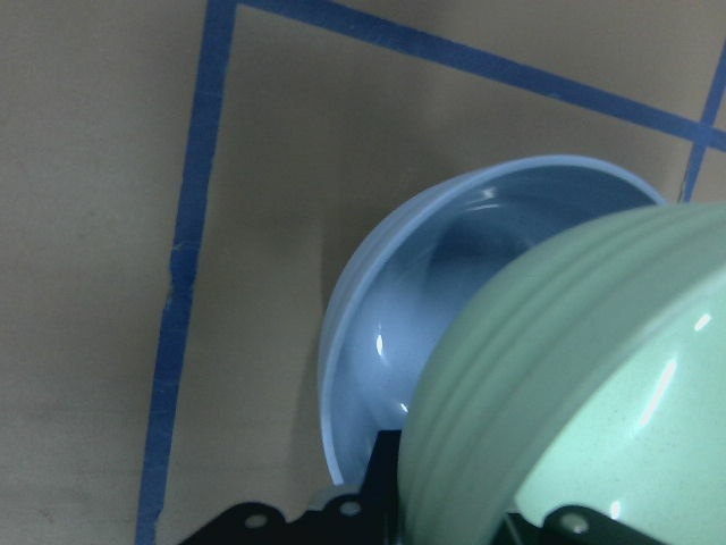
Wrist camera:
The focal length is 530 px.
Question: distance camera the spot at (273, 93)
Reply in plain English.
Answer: The distance between the lens and the spot at (273, 93) is 196mm.

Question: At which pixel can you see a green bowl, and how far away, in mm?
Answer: (590, 375), 89mm

